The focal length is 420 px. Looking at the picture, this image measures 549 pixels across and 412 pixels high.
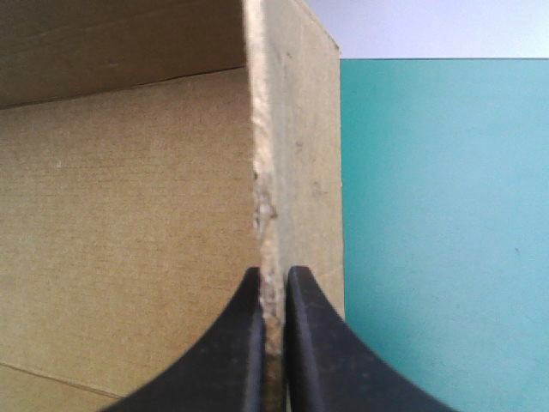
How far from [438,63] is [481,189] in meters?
0.173

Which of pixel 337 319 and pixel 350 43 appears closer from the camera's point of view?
pixel 337 319

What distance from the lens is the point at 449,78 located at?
48.2 cm

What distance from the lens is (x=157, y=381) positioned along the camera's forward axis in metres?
0.066

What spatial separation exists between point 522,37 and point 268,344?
50.8 centimetres

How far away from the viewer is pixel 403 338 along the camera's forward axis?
0.363 metres

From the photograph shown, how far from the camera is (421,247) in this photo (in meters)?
0.396

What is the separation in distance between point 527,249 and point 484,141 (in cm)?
11.8

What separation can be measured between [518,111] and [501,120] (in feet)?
0.064

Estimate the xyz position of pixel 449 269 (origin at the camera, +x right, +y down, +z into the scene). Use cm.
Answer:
(15.5, 7.4, 37.7)

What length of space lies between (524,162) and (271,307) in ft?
1.287

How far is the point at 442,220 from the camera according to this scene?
1.323 feet

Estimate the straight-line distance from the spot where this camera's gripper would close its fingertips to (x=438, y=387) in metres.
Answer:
0.281

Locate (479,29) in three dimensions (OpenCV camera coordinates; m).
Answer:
(0.239, -0.181, 0.495)

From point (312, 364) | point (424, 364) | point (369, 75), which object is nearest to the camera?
point (312, 364)

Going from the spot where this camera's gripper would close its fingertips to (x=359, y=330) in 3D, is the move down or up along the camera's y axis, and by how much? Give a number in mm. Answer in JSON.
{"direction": "down", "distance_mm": 96}

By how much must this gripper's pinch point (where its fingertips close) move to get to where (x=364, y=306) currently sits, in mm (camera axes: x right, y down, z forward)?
(81, 78, 265)

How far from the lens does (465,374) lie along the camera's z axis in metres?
0.335

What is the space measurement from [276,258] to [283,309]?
0.012 m

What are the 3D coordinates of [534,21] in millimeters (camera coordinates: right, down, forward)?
(292, -183, 477)

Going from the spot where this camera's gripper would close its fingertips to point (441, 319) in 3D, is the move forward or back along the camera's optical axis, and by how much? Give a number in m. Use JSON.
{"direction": "forward", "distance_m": 0.237}

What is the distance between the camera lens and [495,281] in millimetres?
360

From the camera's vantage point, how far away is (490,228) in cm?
38.4

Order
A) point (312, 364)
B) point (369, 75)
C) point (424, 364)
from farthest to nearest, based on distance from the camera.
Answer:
point (369, 75) > point (424, 364) > point (312, 364)

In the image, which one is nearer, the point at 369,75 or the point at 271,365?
the point at 271,365

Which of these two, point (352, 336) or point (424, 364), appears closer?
point (352, 336)

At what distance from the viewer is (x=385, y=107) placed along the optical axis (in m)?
0.493
